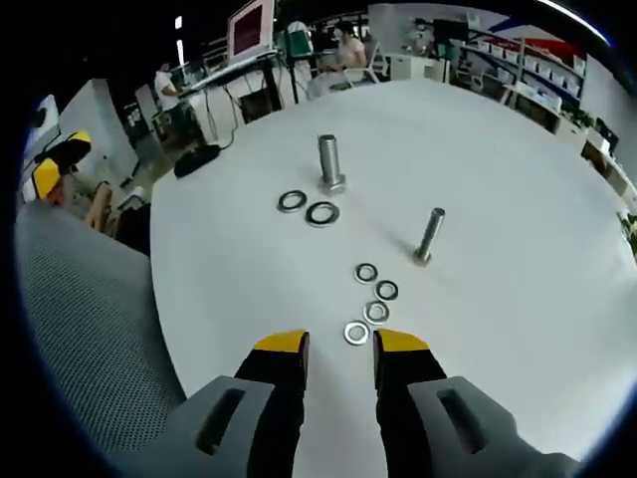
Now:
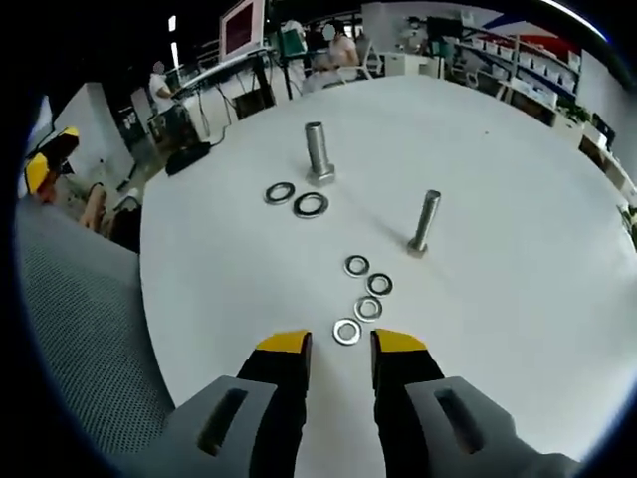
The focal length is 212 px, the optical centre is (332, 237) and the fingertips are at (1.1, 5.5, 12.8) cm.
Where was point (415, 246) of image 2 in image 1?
[420, 256]
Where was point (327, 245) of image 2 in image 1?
[338, 253]
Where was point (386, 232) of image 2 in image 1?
[394, 242]
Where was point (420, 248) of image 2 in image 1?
[425, 258]
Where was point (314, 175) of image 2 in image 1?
[325, 185]
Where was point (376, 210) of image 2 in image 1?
[385, 220]
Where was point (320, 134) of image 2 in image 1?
[333, 147]
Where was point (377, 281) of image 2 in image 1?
[385, 287]
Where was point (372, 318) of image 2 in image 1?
[379, 321]
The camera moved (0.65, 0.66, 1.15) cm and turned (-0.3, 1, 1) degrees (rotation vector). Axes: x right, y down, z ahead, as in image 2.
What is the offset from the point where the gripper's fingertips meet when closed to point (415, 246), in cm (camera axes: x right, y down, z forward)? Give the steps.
In image 1: (420, 256)
Lens distortion: small
Without the rotation = (420, 256) rotated by (0.3, -1, -1) degrees = (416, 253)
Shift in y = 253 - 246 = 7 px, too small to triangulate
Depth: about 15.6 cm
Right of the camera: about 6.4 cm
Down from the camera: about 0.7 cm
From the fingertips = (right, down, depth) - fingertips = (6.4, 0.7, 15.6) - (1.1, 5.5, 12.8) = (5.3, -4.8, 2.8) cm
Between the fingers? no
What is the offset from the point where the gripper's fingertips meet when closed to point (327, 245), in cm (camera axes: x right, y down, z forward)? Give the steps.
In image 1: (338, 253)
Lens distortion: small
Without the rotation = (338, 253) rotated by (0.3, -1, -1) degrees = (335, 252)
Shift in x = 335 - 327 = 8 px, too small to triangulate
Depth: about 17.7 cm
Right of the camera = (x - centre x) * depth / focal length = (327 - 332) * 17.7 / 212 = -0.4 cm
Down from the camera = (y - centre y) * depth / focal length = (245 - 237) * 17.7 / 212 = 0.7 cm
From the fingertips = (right, down, depth) - fingertips = (-0.4, 0.7, 17.7) - (1.1, 5.5, 12.8) = (-1.5, -4.8, 4.9) cm
Between the fingers? no
